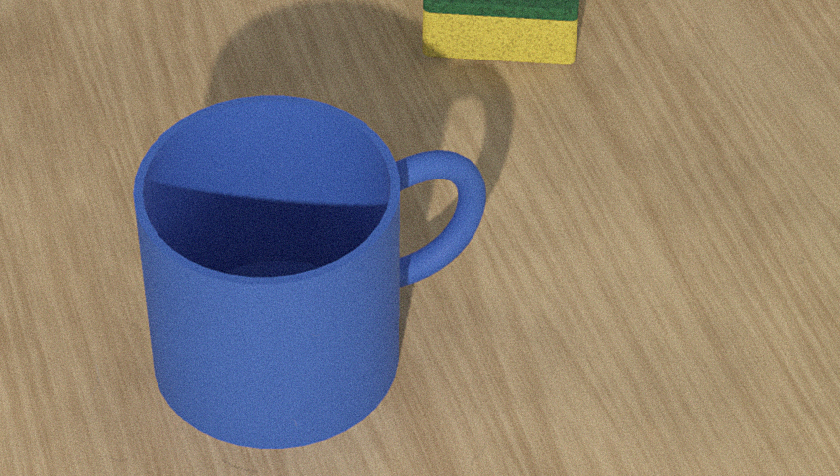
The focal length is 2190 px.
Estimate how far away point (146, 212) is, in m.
0.714
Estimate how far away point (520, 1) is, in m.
0.852
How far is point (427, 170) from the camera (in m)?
0.729
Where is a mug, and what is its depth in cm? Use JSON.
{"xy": [278, 221], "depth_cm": 77.5}
